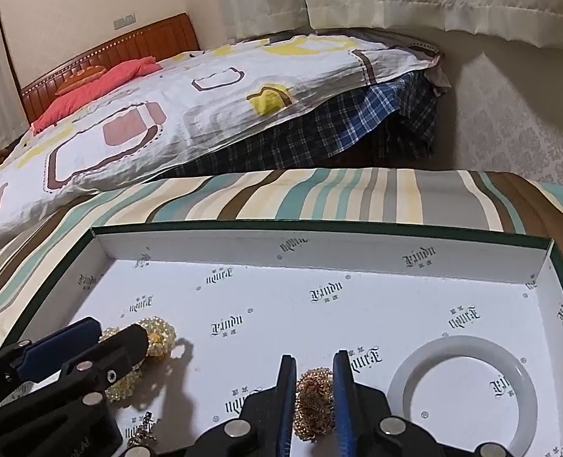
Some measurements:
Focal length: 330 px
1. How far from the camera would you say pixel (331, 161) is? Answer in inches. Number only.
28.1
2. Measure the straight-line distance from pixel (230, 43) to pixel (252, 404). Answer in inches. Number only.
68.6
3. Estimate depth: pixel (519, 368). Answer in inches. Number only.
4.3
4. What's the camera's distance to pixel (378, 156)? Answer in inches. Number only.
34.0
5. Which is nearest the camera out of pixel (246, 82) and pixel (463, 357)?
pixel (463, 357)
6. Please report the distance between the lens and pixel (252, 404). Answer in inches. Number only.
3.2
